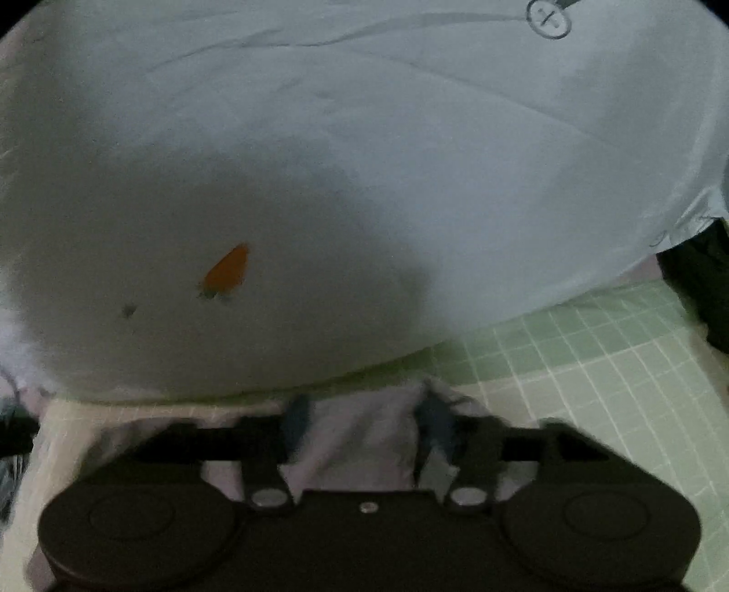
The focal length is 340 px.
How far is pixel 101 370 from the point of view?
0.352 m

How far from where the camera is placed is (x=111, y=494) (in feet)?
0.147

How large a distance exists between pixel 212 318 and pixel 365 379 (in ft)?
0.559

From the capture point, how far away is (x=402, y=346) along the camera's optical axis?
0.341 meters

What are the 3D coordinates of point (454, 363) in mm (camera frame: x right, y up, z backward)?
(88, -48, -351)

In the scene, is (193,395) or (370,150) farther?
(193,395)

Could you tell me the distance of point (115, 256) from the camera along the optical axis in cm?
21.5

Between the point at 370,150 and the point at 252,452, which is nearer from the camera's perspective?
the point at 252,452

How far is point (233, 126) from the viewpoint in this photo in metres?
0.158

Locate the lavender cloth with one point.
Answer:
[360, 437]

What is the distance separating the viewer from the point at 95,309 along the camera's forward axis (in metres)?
0.265

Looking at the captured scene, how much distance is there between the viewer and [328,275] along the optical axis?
0.814 feet

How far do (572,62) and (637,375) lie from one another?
0.988ft

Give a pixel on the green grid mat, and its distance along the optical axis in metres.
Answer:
[592, 364], 0.303 metres

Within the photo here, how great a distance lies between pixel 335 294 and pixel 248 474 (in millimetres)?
208

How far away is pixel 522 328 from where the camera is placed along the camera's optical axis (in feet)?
1.203

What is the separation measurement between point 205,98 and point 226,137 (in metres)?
0.028

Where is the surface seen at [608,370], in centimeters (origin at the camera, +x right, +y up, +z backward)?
(24.8, -5.6, -29.0)

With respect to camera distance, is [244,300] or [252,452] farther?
[244,300]
